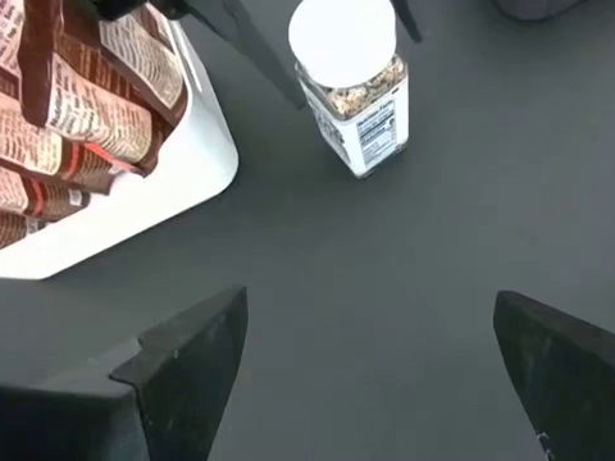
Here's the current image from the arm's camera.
### i need the depth for pixel (464,245)
0.239 m.

### How far is pixel (172,246) from where the picture was taken?
0.286 m.

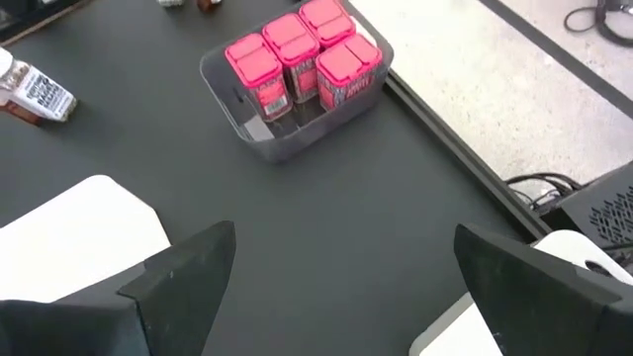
### i need the depth for pixel (501,317)
0.084 m.

### How far is pixel (478,292) from where the picture was taken?
0.093 m.

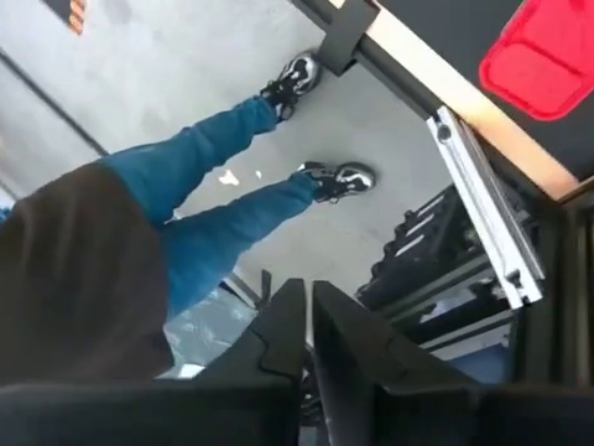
### i need the depth for pixel (376,139)
1.235 m.

### How far is pixel (135,104) from where the picture was taken?
1.729 m.

